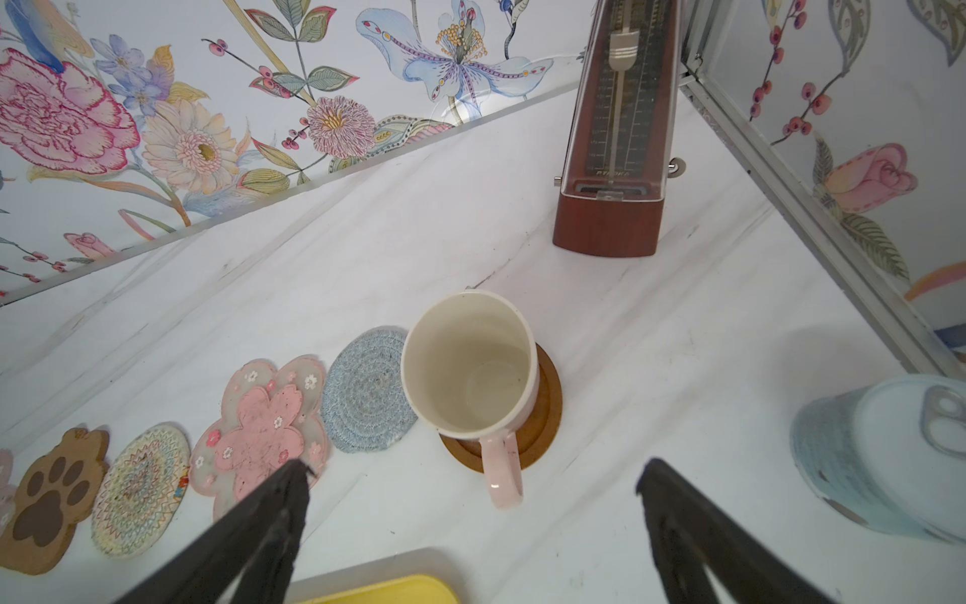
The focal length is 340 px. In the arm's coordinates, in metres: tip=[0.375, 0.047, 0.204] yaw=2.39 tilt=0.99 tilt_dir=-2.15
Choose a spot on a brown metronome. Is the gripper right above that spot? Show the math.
Brown metronome: pixel (617, 156)
Going straight down, the gripper lands at: (512, 481)
Error right in the image ≈ 0.091 m
Error up in the image ≈ 0.199 m
Image right, in the arm's axes = (cos(yaw), sin(yaw)) = (cos(2.39), sin(2.39)) = (-0.731, 0.683)
Image up, in the arm's axes = (-sin(yaw), cos(yaw)) = (-0.683, -0.731)
Move = error right × image right + error up × image up = 0.091 × (-0.731, 0.683) + 0.199 × (-0.683, -0.731) = (-0.202, -0.083) m
Target = tip + move = (0.375, 0.047) + (-0.202, -0.083) = (0.173, -0.036) m
Distance to move = √((-0.202)² + (-0.083)²) = 0.218 m
Lined up (within 0.02 m)? 0.218 ≥ 0.02, so no
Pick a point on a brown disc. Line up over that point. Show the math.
Brown disc: pixel (546, 413)
Going straight down, the gripper lands at: (512, 481)
Error right in the image ≈ 0.018 m
Error up in the image ≈ 0.045 m
Image right, in the arm's axes = (cos(yaw), sin(yaw)) = (cos(2.39), sin(2.39)) = (-0.731, 0.683)
Image up, in the arm's axes = (-sin(yaw), cos(yaw)) = (-0.683, -0.731)
Move = error right × image right + error up × image up = 0.018 × (-0.731, 0.683) + 0.045 × (-0.683, -0.731) = (-0.044, -0.021) m
Target = tip + move = (0.375, 0.047) + (-0.044, -0.021) = (0.331, 0.026) m
Distance to move = √((-0.044)² + (-0.021)²) = 0.049 m
Lined up already (within 0.02 m)? 0.049 ≥ 0.02, so no
